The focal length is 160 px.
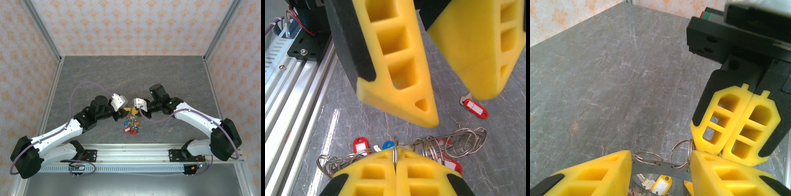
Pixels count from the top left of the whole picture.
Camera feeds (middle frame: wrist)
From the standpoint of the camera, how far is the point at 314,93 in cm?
28.9

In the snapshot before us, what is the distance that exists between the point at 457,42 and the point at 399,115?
5.6 centimetres

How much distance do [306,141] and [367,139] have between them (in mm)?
93

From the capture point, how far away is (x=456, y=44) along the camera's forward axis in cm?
9.1

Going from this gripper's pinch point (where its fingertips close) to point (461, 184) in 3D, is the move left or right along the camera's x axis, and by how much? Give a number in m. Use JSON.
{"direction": "right", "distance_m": 0.023}

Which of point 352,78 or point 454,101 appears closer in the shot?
point 352,78

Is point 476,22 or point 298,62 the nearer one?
point 476,22

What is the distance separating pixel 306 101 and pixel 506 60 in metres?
0.297

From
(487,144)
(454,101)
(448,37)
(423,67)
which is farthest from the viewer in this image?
(454,101)

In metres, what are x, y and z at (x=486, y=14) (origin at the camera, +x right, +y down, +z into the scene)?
(0.040, -0.036, 0.070)

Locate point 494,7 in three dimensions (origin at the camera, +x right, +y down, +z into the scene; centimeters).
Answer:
(4.1, -3.8, 6.7)

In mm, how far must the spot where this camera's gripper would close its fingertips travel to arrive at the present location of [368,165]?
26

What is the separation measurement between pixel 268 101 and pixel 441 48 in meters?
0.303

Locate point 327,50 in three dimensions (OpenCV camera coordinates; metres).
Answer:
(-0.152, -0.102, 0.346)

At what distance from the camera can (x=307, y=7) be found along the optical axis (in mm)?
297

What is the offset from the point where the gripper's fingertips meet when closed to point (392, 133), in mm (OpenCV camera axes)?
(-7, 25, 168)

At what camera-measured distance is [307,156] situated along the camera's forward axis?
0.233m

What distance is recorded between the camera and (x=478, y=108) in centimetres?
29.3

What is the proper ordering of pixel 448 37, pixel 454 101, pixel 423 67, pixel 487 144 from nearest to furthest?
pixel 423 67
pixel 448 37
pixel 487 144
pixel 454 101

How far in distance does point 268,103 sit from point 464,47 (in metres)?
0.319

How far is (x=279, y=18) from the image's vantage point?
375 mm

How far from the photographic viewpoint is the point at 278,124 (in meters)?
0.254

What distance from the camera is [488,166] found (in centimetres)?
24.6

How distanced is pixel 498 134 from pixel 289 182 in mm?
332

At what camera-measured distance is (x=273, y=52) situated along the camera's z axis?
33.0 centimetres

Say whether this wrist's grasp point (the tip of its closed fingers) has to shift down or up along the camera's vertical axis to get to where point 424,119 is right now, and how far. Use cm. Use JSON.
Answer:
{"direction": "up", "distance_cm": 2.6}

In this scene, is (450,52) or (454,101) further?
(454,101)
